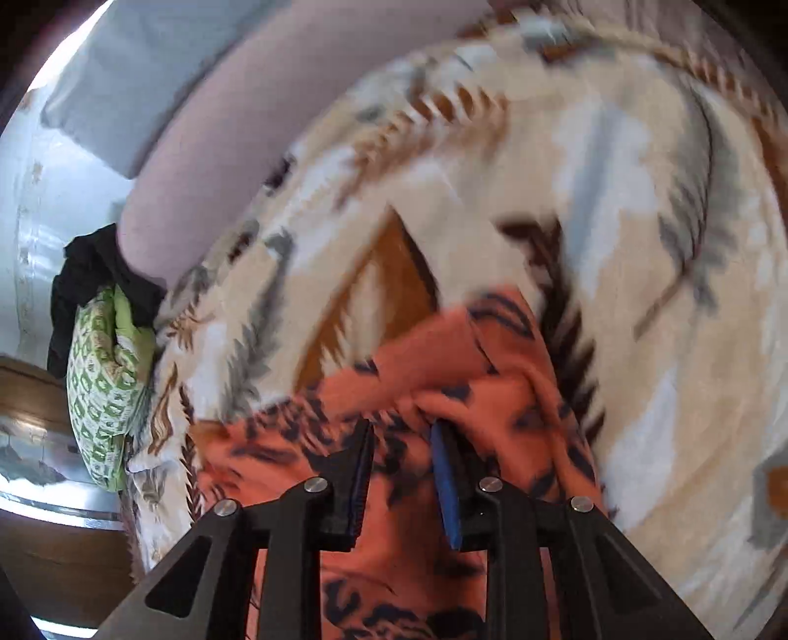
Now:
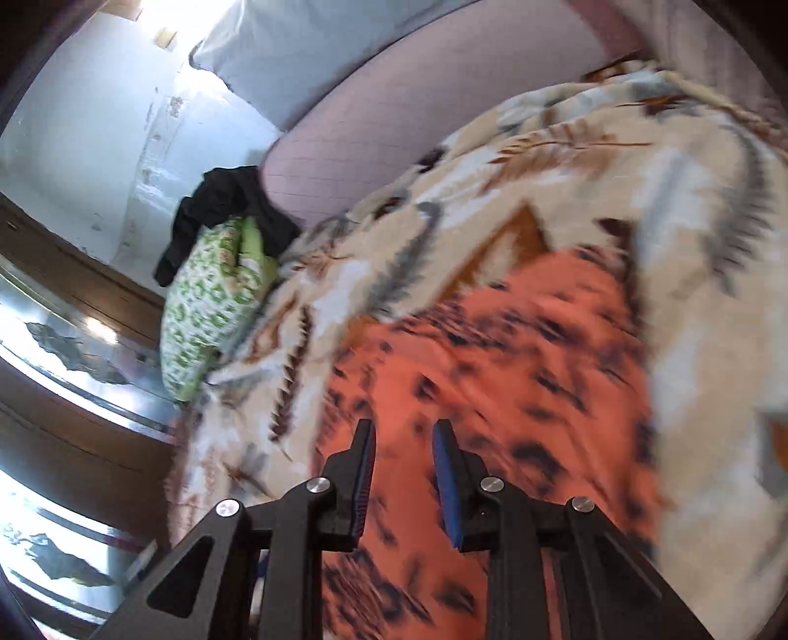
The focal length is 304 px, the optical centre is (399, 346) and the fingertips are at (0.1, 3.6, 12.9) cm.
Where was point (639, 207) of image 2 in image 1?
[561, 190]
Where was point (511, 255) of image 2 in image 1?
[378, 299]
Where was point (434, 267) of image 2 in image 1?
[290, 326]
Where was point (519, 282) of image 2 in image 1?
[394, 362]
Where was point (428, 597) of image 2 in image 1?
out of view
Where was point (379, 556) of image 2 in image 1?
out of view
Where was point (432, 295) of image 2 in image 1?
[295, 366]
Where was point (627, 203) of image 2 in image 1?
[542, 187]
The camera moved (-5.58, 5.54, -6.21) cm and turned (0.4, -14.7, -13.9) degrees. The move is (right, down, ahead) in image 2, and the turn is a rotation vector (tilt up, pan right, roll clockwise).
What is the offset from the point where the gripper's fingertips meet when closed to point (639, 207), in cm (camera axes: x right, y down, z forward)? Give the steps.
Match in image 1: (561, 190)
Lens distortion: too large to triangulate
Estimated depth ≈ 16.2 cm
Right of the camera ≈ 18.8 cm
Down from the camera ≈ -11.0 cm
Offset = (right, down, depth) - fingertips = (18.8, -11.0, 16.2) - (0.1, 3.6, 12.9) = (18.7, -14.6, 3.3) cm
Between the fingers? no
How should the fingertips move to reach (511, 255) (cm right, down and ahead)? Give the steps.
Match in image 1: (378, 299)
Lens distortion: too large to triangulate
Estimated depth ≈ 24.7 cm
Right of the camera ≈ 9.9 cm
Down from the camera ≈ -8.1 cm
Offset = (right, down, depth) - fingertips = (9.9, -8.1, 24.7) - (0.1, 3.6, 12.9) = (9.8, -11.7, 11.8) cm
Between the fingers? no
